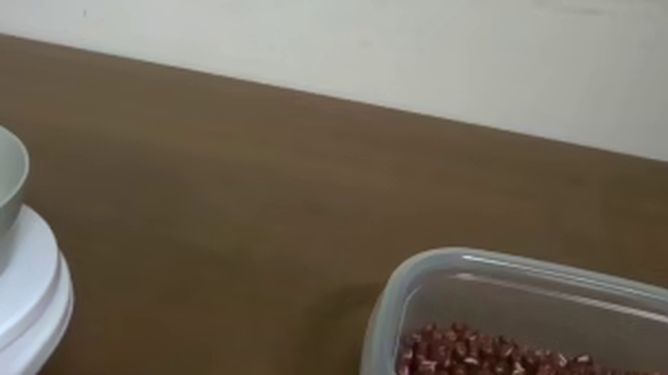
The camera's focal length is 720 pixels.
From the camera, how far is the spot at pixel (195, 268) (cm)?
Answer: The depth is 40.6 cm.
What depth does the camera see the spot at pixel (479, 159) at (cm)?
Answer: Maybe 56.7 cm.
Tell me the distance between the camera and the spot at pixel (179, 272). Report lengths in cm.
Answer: 40.0 cm, roughly.
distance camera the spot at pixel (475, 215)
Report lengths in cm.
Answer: Estimated at 49.4 cm.
